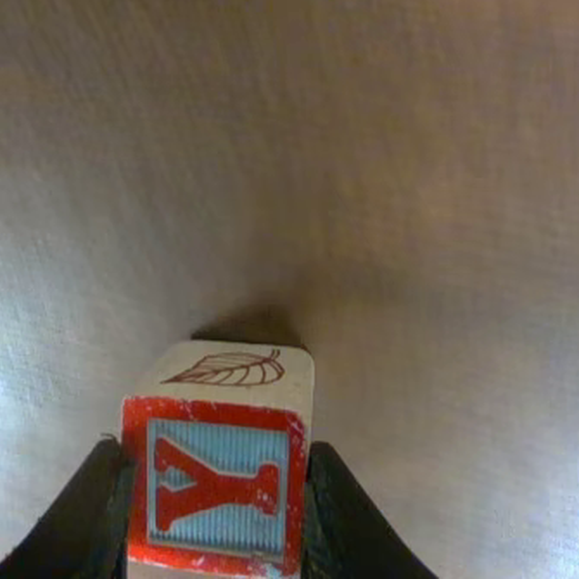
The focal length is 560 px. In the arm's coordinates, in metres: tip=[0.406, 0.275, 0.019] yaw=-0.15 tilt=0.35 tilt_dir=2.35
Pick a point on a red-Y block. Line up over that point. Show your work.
Red-Y block: at (220, 450)
Going straight down, the gripper lands at: (211, 471)
Error right in the image ≈ 0.004 m
Error up in the image ≈ 0.011 m
Image right, in the arm's axes = (cos(yaw), sin(yaw)) = (cos(-0.15), sin(-0.15)) = (0.989, -0.149)
Image up, in the arm's axes = (-sin(yaw), cos(yaw)) = (0.149, 0.989)
Move = error right × image right + error up × image up = 0.004 × (0.989, -0.149) + 0.011 × (0.149, 0.989) = (0.006, 0.010) m
New position = tip + move = (0.406, 0.275) + (0.006, 0.010) = (0.412, 0.285) m
Distance to move = √(0.006² + 0.010²) = 0.012 m
Already lined up (within 0.02 m)? 0.012 < 0.02, so yes
